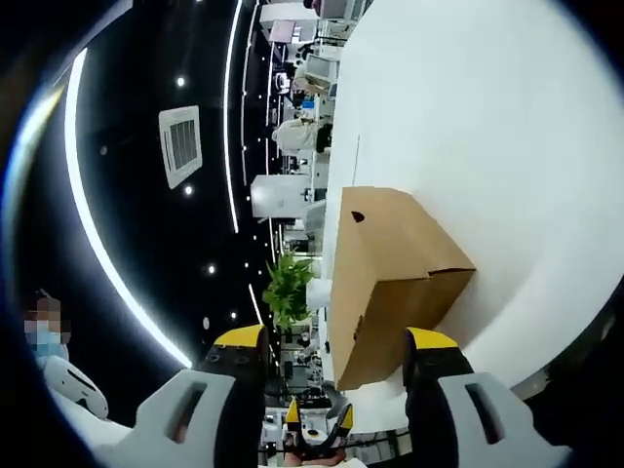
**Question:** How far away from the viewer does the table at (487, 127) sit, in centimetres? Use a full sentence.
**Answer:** The camera is separated from the table at (487, 127) by 11 cm.

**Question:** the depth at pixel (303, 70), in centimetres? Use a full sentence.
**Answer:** The depth of pixel (303, 70) is 190 cm.

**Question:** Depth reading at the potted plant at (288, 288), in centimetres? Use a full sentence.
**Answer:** The distance between the camera and the potted plant at (288, 288) comes out to 87 cm.

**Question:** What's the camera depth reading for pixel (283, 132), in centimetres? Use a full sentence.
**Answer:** The depth of pixel (283, 132) is 244 cm.

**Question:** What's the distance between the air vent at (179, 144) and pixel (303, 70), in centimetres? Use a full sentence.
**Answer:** The Euclidean distance from the air vent at (179, 144) to pixel (303, 70) measures 179 cm.

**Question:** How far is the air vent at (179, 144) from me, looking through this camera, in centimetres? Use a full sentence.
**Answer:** The air vent at (179, 144) sits 184 cm from the camera.

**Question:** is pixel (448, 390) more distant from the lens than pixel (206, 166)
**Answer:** no

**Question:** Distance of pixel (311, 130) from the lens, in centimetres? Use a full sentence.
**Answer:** Measured from the camera, pixel (311, 130) is 246 cm away.

